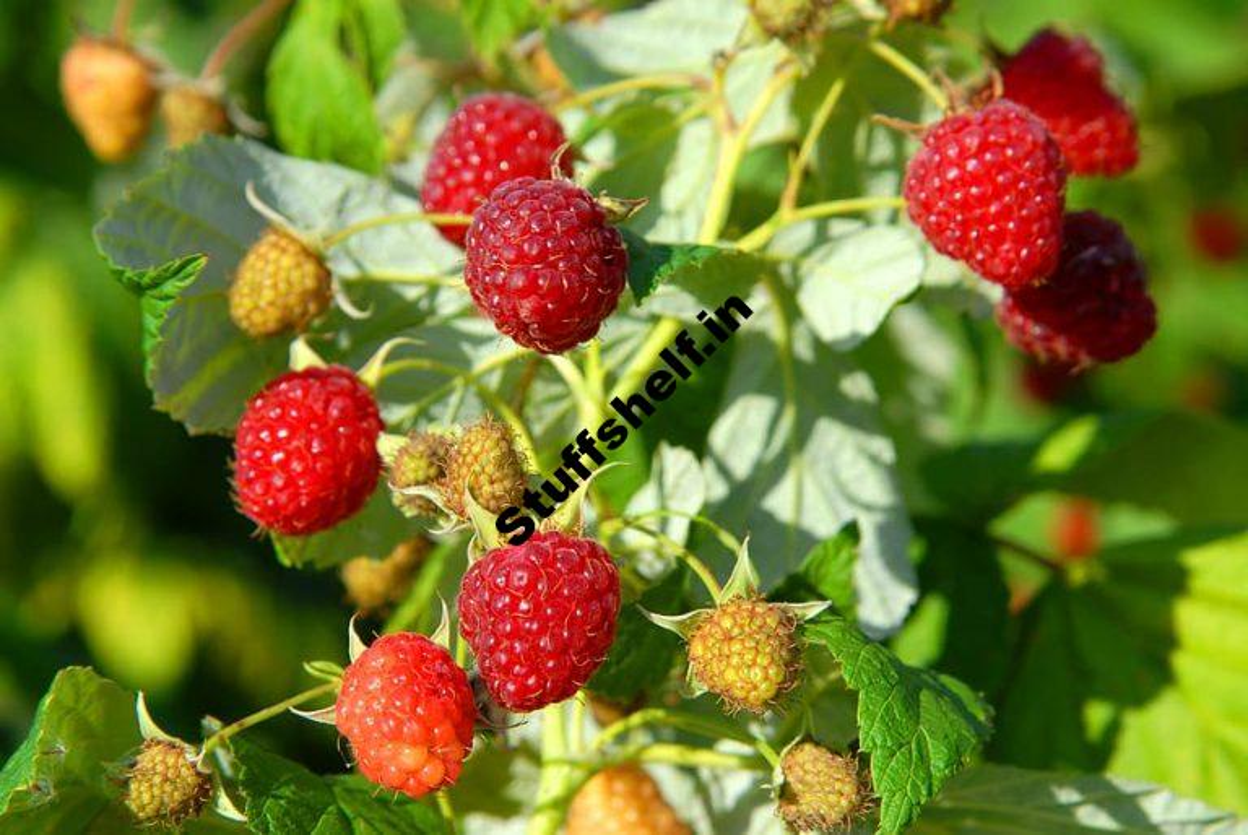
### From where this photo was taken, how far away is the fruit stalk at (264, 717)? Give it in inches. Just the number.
10.9

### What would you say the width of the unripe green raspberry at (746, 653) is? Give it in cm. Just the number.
1.3

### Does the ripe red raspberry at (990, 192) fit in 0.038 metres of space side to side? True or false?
true

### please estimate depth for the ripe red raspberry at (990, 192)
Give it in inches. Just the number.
11.3

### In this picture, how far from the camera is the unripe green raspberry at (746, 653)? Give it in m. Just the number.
0.266

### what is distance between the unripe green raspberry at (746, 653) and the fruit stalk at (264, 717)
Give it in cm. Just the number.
5.7

